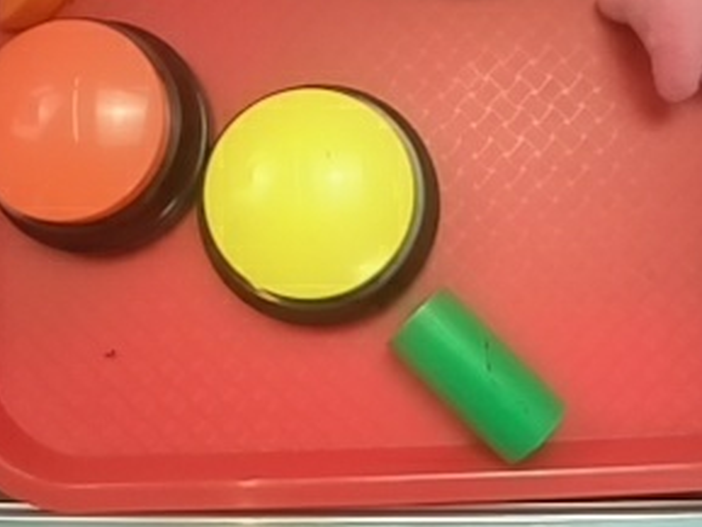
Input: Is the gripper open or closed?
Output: I can't tell, because no gripper fingers are clearly visible in the photo.
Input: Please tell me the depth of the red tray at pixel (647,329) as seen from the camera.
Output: 28.3 centimeters.
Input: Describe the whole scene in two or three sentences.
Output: A red tray with a woven texture holds two round, domed buttons with black bases, one orange and one yellow. A green cylinder lies on its side near the tray's lower edge. Part of a soft-looking pink object shows at the top right, and a bit of something orange shows at the top left.
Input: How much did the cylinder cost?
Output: The photo doesn't show its price, so I can't tell.
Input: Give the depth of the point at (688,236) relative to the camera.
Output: 28.6 centimeters.
